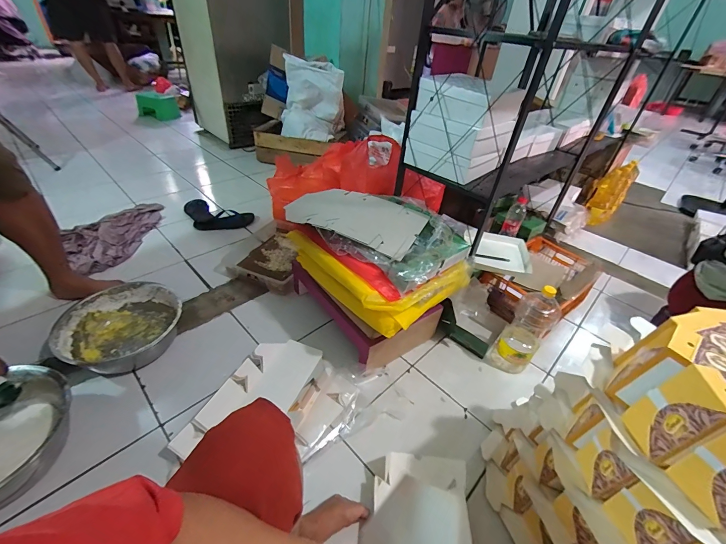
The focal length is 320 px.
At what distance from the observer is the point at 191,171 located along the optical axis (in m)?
2.18

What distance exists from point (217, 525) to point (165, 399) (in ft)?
2.13

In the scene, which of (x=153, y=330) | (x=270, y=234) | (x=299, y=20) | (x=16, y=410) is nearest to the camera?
(x=16, y=410)

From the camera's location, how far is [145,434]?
0.76 metres

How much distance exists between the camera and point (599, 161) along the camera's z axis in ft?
5.64

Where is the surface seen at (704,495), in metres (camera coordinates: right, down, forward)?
(0.401, 0.263, 0.379)

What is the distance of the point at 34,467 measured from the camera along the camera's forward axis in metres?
0.62

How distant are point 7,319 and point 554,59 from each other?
7.374 feet

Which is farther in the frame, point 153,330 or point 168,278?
point 168,278

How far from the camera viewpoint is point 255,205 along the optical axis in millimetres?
1722

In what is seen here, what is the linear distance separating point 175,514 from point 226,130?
7.566ft

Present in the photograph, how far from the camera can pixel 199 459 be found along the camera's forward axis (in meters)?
0.38

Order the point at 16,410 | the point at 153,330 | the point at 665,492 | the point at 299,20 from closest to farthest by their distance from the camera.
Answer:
the point at 665,492
the point at 16,410
the point at 153,330
the point at 299,20

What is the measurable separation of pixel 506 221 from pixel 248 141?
174.1 cm

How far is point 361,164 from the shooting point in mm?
1211

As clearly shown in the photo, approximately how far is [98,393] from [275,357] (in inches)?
17.35

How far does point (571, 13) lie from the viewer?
1.11 metres

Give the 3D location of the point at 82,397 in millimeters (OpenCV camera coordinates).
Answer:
(-699, 313, 805)

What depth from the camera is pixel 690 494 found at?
0.39 meters

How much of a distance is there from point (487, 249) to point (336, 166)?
80.7 centimetres

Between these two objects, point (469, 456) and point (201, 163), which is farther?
point (201, 163)

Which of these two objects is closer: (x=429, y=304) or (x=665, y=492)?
(x=665, y=492)

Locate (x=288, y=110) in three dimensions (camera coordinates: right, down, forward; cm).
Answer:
(-43.0, -93.6, 187.4)
